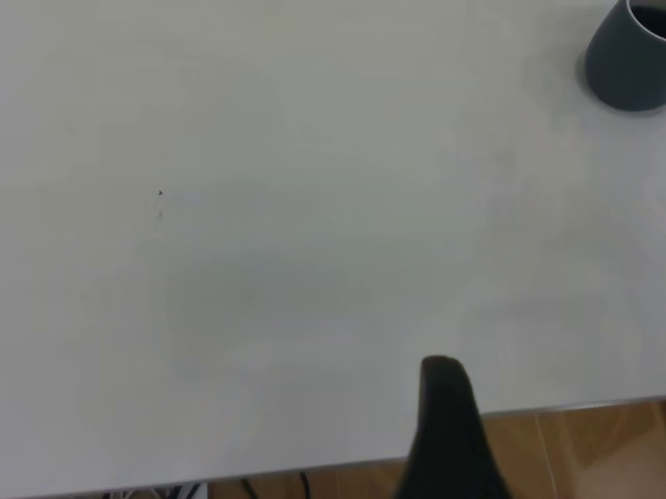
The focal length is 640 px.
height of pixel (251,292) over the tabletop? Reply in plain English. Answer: It's 0.0 centimeters up.
